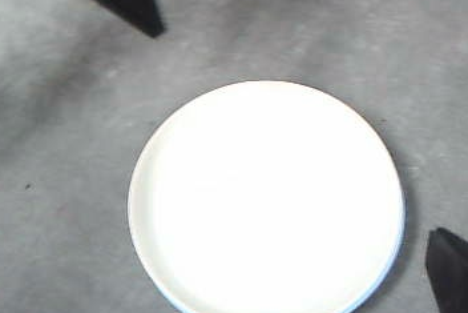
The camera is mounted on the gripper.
How far forward, along the gripper's axis, is the white plate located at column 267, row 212 from the tips of the jaws? Answer in cm. Format: JSON
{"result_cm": 30.5}
Should the end effector go left or right so it's aligned with the white plate? Format: JSON
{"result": "right"}
